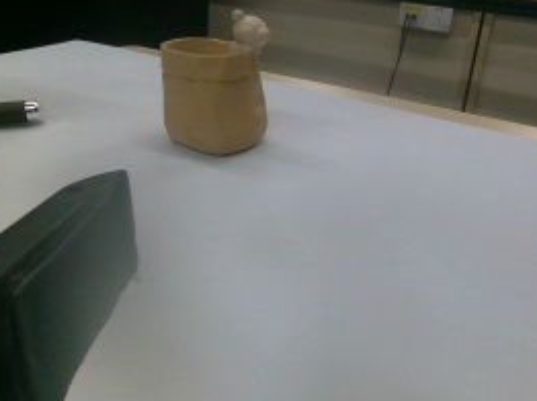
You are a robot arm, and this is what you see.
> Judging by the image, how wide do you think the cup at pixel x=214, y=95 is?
76 millimeters.
